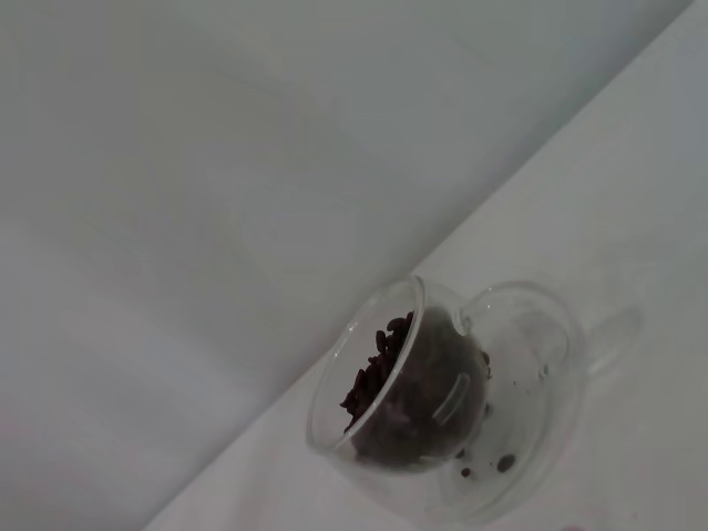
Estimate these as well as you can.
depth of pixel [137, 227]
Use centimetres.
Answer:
51.2 centimetres
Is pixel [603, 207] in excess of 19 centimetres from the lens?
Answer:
yes
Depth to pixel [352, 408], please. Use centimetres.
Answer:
25.8 centimetres
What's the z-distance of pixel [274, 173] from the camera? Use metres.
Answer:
0.469 metres
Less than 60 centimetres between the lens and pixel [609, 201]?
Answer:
yes
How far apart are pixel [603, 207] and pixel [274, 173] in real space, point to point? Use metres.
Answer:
0.241 metres
